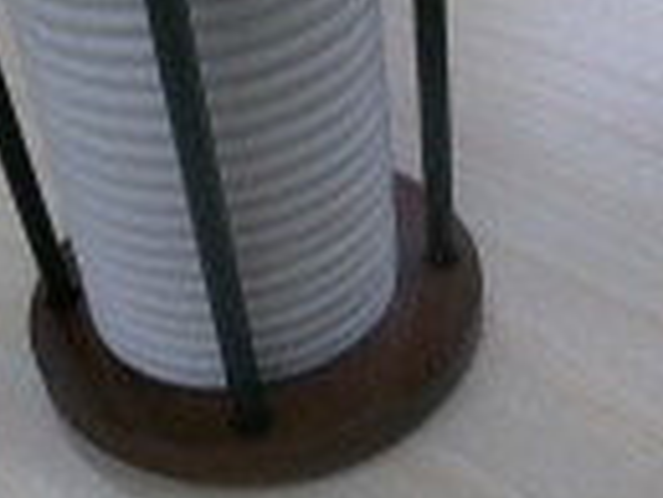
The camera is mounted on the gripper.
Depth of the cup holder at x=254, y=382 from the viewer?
Approx. 21.9 centimeters.
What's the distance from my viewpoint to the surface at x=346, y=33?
Approx. 20.5 centimeters.
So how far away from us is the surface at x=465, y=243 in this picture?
Approx. 26.8 centimeters.
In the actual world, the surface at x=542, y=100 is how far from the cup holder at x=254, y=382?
Approx. 14.9 centimeters.
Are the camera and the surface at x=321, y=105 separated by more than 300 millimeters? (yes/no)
No.
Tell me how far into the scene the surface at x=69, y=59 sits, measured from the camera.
Approx. 19.4 centimeters.
